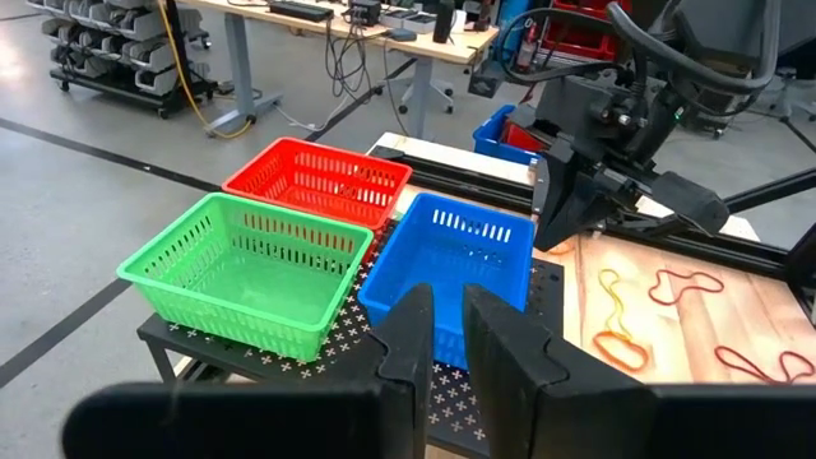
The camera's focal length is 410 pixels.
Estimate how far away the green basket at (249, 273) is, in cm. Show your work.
Real span ≈ 11.6 cm
Edges: (219, 336), (261, 202)
Span in the image = sqrt((261 - 219)^2 + (336 - 202)^2) = 140 px
Depth = focal length * real span / span in the image = 410 * 11.6 / 140 = 34.0 cm
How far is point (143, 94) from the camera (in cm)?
256.2
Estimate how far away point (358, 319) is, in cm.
34.3
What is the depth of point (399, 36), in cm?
180.6
